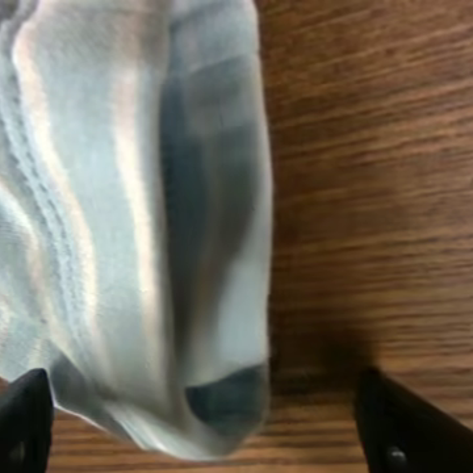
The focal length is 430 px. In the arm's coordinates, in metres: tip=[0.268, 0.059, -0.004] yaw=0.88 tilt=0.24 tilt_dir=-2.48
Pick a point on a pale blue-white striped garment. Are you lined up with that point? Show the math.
Pale blue-white striped garment: at (36, 164)
Going straight down, the gripper lands at: (219, 374)
Error right in the image ≈ -0.038 m
Error up in the image ≈ 0.048 m
Image right, in the arm's axes = (cos(yaw), sin(yaw)) = (cos(0.88), sin(0.88)) = (0.637, 0.771)
Image up, in the arm's axes = (-sin(yaw), cos(yaw)) = (-0.771, 0.637)
Move = error right · image right + error up · image up = -0.038 · (0.637, 0.771) + 0.048 · (-0.771, 0.637) = (-0.061, 0.001) m
Goal = tip + move = (0.268, 0.059) + (-0.061, 0.001) = (0.207, 0.060) m
Length of the move = √((-0.061)² + 0.001²) = 0.061 m
Lined up (within 0.02 m)? 0.061 ≥ 0.02, so no
